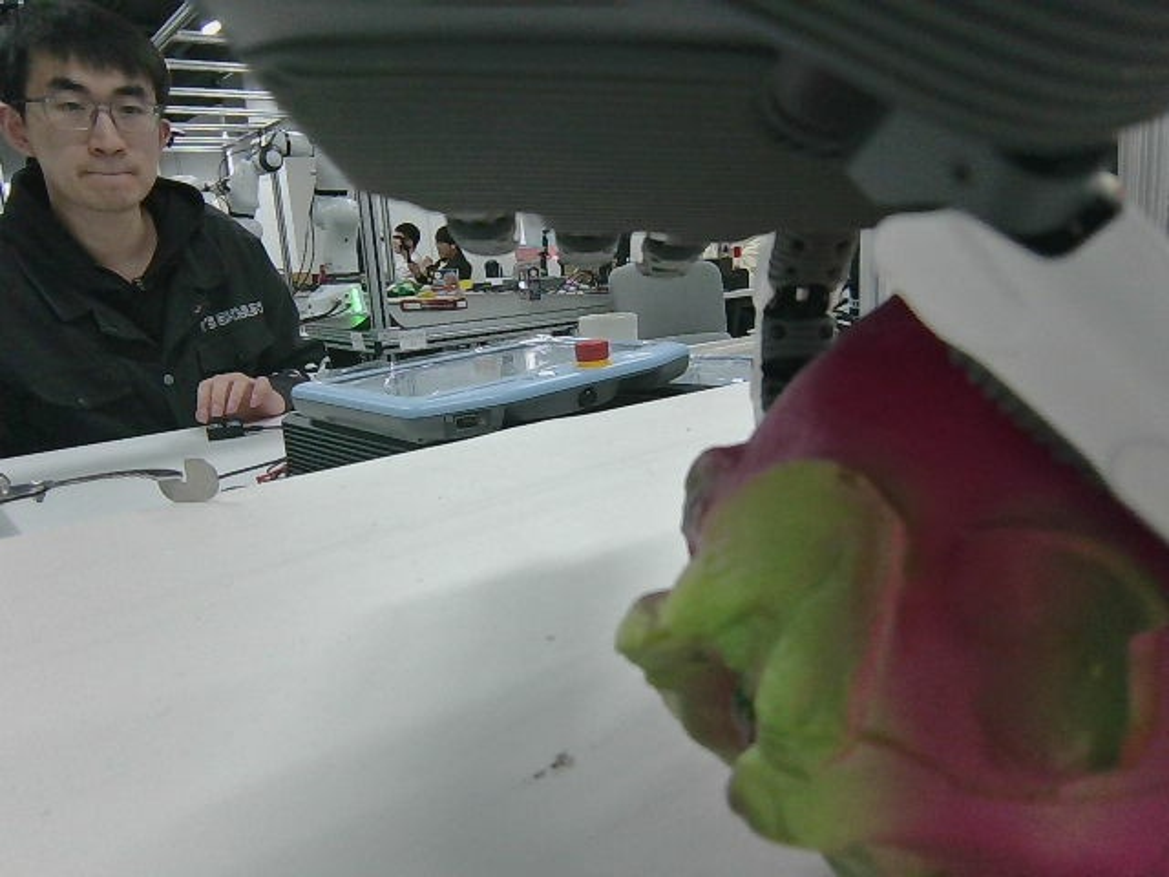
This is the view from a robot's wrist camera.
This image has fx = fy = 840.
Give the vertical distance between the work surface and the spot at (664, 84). 5.2 inches
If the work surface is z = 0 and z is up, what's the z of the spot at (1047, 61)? 5.2 inches
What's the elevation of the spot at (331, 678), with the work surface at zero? 0.0 inches
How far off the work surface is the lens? 4.8 inches
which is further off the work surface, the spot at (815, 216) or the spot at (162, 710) the spot at (815, 216)
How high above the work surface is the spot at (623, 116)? 5.2 inches
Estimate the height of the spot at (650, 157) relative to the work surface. 5.0 inches
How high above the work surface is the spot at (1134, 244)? 4.6 inches
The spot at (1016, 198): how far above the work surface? 4.8 inches
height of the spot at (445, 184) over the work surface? 5.0 inches
